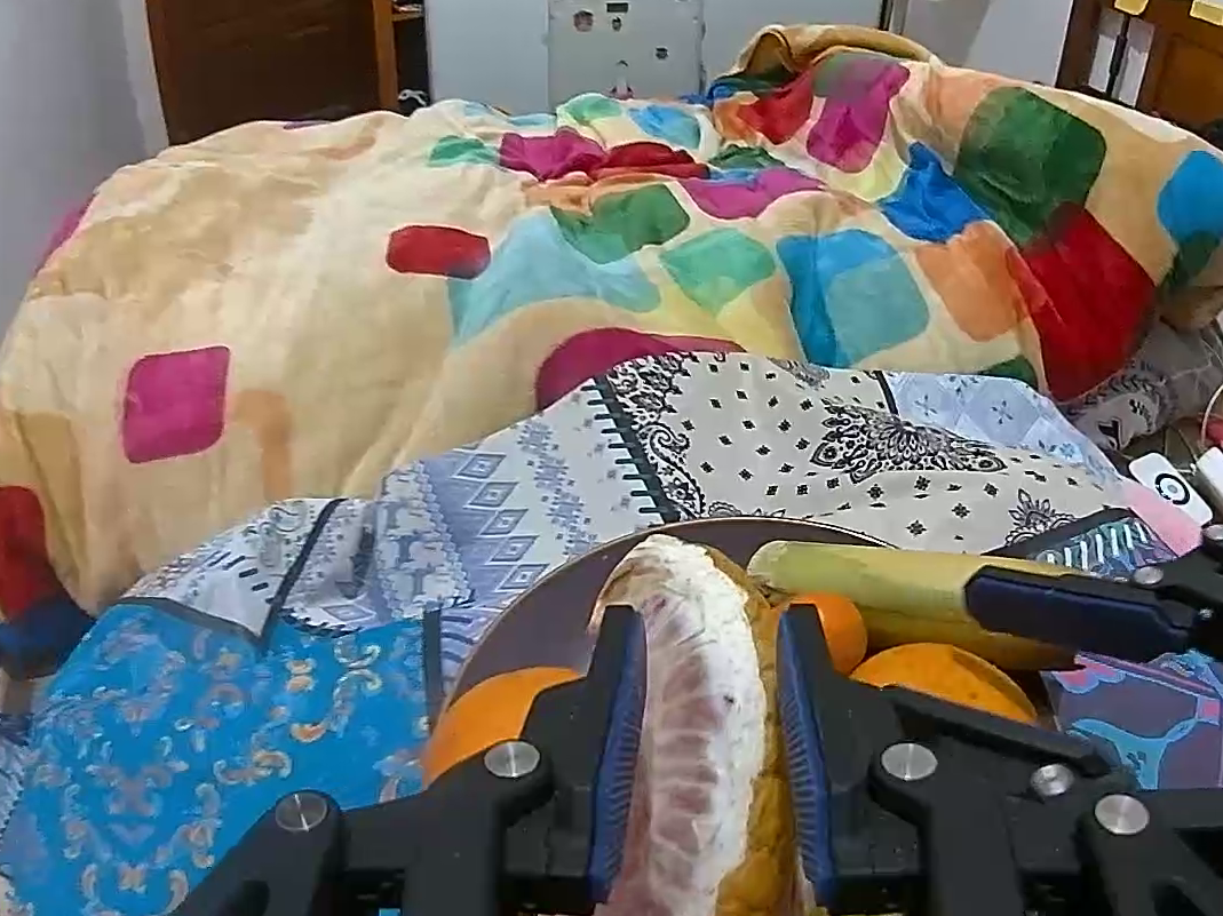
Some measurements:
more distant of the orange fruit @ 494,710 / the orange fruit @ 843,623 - The orange fruit @ 843,623.
